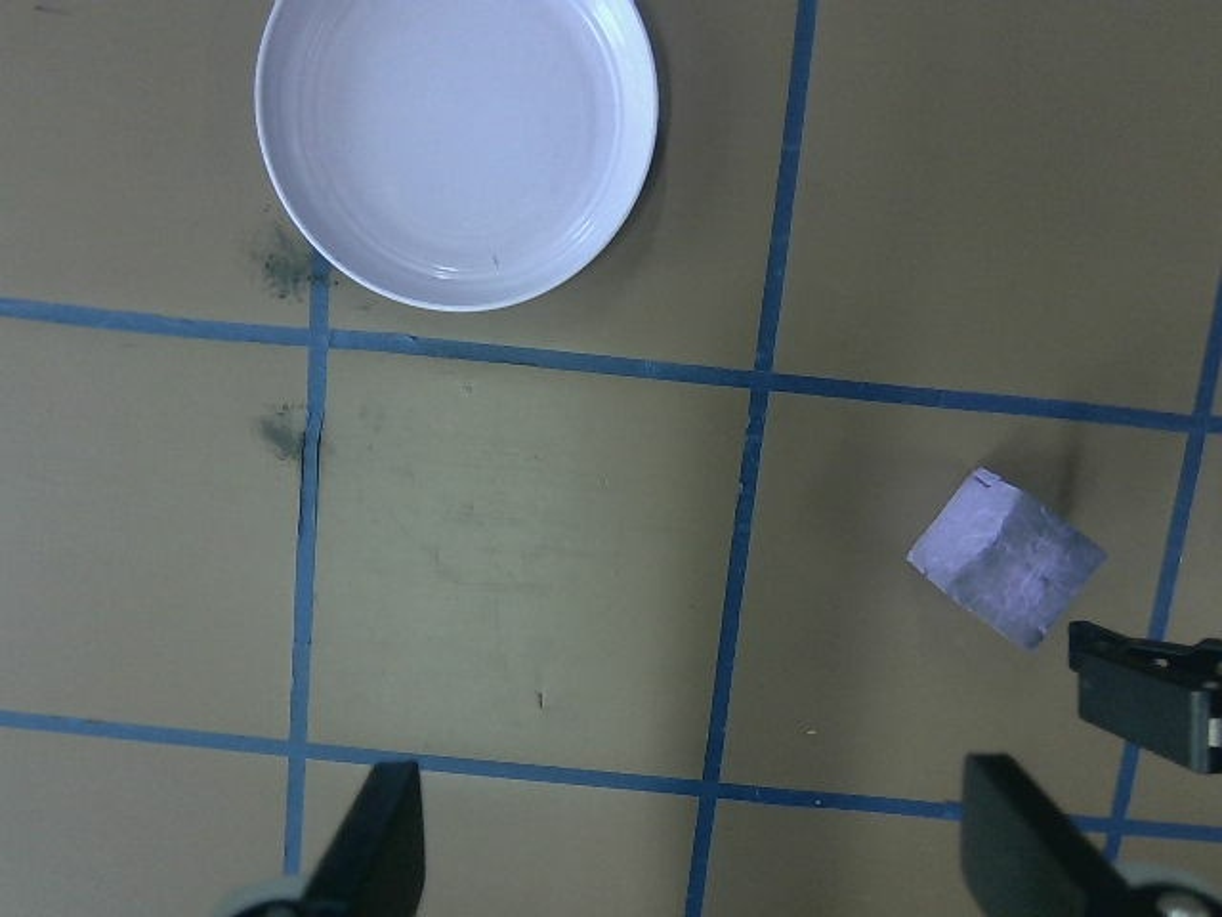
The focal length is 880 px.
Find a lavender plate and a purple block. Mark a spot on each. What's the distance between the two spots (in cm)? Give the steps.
Lavender plate: pixel (459, 149), depth ≈ 45.8 cm
Purple block: pixel (1005, 554), depth ≈ 43.1 cm
Gap across the image ≈ 34.1 cm
Depth gap = 45.8 − 43.1 = 2.7 cm
Distance = √(gap across the image² + depth gap²) = √(34.1² + 2.7²) = 34.2 cm
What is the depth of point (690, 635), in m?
0.501
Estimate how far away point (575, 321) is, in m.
0.475
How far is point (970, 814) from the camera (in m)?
0.142
